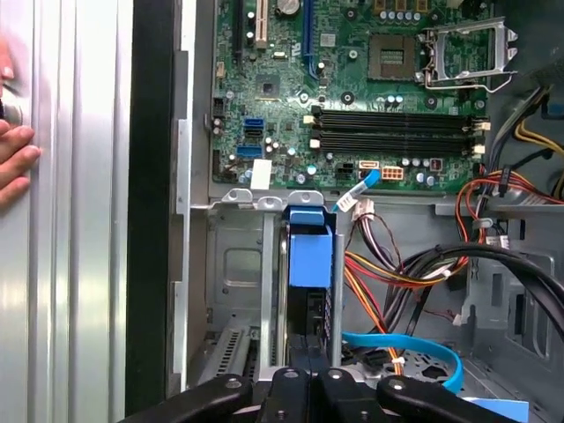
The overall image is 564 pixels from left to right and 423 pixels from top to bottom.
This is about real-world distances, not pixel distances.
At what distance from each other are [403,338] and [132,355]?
0.154 meters

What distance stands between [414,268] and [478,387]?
0.096 m

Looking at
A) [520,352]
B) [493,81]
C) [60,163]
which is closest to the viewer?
[520,352]

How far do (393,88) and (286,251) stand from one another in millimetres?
212

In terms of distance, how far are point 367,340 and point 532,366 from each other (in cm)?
13.0

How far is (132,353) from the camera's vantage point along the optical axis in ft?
0.525

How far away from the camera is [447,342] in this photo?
0.334 meters

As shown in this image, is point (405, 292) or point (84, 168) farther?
point (84, 168)

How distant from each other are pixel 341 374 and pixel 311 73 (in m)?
0.255

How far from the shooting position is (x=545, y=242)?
0.237 meters

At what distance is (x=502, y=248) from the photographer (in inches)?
9.66

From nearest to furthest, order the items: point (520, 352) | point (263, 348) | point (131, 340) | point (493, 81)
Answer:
1. point (131, 340)
2. point (263, 348)
3. point (520, 352)
4. point (493, 81)

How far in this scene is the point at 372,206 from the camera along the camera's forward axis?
0.317 m

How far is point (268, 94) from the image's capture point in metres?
0.313

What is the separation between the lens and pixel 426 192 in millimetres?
323

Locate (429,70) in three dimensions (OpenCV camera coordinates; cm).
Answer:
(13.1, -12.9, 30.8)

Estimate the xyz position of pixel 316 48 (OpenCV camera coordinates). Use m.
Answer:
(0.031, -0.152, 0.312)

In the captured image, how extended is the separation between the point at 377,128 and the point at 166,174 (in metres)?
0.210

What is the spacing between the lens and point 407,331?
0.316 m

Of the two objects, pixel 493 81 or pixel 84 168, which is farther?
pixel 84 168

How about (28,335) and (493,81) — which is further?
(28,335)

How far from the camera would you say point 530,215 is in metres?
0.251

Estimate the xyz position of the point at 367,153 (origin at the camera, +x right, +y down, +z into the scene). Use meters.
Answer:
(0.076, -0.056, 0.311)
